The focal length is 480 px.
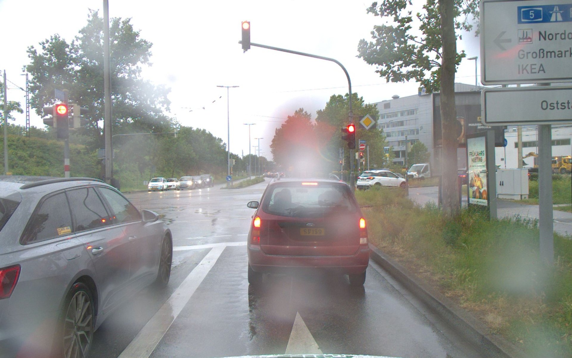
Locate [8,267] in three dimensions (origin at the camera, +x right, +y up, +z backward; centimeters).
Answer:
(-173, -53, -295)

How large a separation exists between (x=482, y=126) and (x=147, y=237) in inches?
190

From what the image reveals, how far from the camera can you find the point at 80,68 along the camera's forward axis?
209 feet

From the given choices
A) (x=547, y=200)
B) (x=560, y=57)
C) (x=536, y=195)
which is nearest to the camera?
(x=560, y=57)

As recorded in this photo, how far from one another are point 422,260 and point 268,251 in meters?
3.01

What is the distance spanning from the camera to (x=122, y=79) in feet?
199

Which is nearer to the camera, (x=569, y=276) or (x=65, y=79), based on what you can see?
(x=569, y=276)

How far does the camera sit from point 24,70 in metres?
58.3

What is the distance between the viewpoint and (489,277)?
6243mm

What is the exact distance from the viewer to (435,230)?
33.7 feet

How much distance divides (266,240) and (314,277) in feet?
2.47

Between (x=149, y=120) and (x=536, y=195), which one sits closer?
(x=536, y=195)

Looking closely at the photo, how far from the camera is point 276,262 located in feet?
19.8

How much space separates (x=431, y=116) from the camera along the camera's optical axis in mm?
7088

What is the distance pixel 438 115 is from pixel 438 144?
0.41 m

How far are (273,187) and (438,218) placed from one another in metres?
6.15

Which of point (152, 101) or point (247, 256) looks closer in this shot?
point (247, 256)

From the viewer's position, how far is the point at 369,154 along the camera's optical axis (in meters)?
6.20

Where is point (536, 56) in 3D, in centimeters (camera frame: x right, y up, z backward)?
(344, 159, -673)

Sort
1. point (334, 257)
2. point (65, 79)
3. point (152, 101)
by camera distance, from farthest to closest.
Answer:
point (152, 101), point (65, 79), point (334, 257)

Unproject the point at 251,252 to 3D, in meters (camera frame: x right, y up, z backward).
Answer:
(-0.49, -0.92, -6.07)

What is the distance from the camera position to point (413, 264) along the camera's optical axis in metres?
7.59

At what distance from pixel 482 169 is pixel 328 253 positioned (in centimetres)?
266
